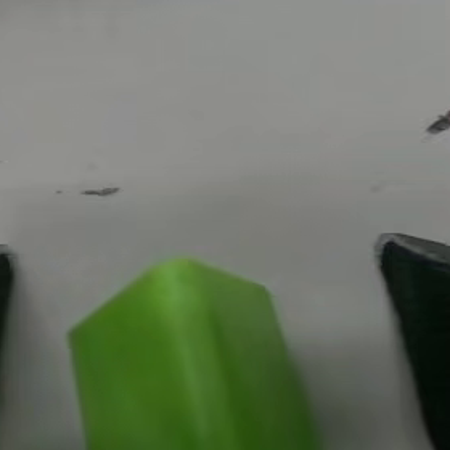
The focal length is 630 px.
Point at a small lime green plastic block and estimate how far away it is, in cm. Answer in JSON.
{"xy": [198, 428], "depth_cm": 7.0}
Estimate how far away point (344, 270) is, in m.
0.099
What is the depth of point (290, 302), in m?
0.097
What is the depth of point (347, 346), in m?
0.094
